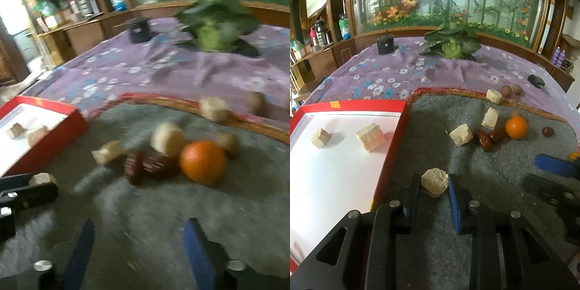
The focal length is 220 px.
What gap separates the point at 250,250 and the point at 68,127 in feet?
0.733

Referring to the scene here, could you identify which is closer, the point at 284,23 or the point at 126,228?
the point at 126,228

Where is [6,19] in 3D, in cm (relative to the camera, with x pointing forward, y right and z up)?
(287.7, -240.8, 235.4)

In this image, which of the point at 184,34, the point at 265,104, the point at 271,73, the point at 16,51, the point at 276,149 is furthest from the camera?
the point at 16,51

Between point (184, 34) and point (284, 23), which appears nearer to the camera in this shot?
point (184, 34)

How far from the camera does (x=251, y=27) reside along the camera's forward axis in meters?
0.304

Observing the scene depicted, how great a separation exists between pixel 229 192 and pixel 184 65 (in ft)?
0.849

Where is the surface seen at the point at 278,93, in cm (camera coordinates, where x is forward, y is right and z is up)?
(23.2, 16.7, 6.9)

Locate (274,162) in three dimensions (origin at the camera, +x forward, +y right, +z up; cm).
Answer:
(16.7, 11.4, -1.3)

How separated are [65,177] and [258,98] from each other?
222 mm

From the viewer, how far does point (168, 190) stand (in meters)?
0.176

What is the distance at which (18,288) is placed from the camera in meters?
0.053

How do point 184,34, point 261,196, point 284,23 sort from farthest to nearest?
point 284,23 → point 184,34 → point 261,196

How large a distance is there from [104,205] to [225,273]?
12.8 cm

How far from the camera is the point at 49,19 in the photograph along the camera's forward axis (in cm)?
165.7

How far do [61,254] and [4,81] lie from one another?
14.763 ft

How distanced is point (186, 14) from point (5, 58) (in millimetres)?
3850

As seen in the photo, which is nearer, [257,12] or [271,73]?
[271,73]

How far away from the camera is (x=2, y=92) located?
3.230 m

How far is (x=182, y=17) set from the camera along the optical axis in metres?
0.360

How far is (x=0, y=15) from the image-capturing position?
8.453 ft

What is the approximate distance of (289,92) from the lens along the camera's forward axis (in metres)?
0.219

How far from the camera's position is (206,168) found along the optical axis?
0.509 feet
